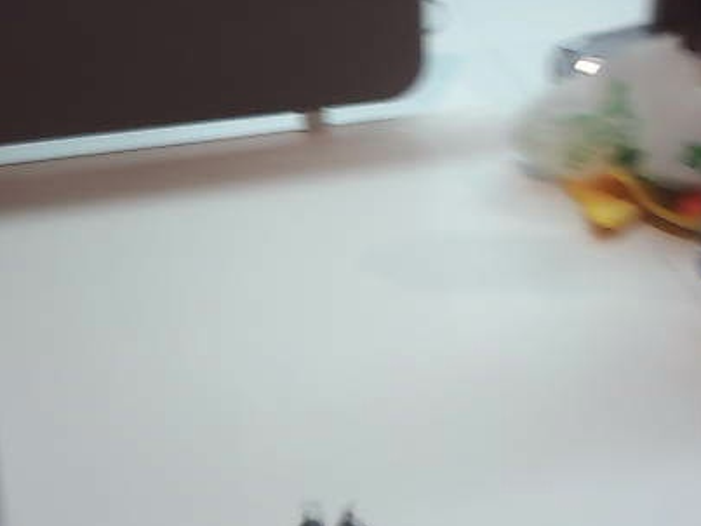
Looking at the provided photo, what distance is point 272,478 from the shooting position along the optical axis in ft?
1.148

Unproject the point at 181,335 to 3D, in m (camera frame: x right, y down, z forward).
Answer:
(-0.095, 0.041, 0.458)

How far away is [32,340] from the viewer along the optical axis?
0.476m

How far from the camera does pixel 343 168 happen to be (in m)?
0.635

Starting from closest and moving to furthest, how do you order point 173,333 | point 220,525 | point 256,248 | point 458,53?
1. point 220,525
2. point 173,333
3. point 256,248
4. point 458,53

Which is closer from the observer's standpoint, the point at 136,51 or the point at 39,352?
the point at 39,352

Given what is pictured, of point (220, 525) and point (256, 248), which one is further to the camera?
point (256, 248)

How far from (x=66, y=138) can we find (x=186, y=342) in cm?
35.3

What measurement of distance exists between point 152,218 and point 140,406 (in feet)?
0.732

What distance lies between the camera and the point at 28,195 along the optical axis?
0.668 meters

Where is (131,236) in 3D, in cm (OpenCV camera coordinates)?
(-15.6, -2.0, 57.8)

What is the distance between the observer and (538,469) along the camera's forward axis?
1.091 feet

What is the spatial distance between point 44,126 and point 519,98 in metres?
0.410

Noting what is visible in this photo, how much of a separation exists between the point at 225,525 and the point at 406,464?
78 millimetres

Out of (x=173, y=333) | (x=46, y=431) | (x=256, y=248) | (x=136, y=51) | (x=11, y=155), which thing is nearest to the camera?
(x=46, y=431)

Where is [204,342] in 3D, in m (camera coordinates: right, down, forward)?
(-0.081, 0.044, 0.449)

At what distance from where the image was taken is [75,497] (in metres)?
0.358

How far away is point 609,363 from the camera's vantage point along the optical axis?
38.4cm

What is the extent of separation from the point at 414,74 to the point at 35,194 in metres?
0.328

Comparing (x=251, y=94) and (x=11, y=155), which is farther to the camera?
(x=11, y=155)

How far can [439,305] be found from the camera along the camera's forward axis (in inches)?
17.65

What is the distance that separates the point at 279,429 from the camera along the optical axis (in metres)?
0.376

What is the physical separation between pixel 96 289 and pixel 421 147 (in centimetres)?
28.1
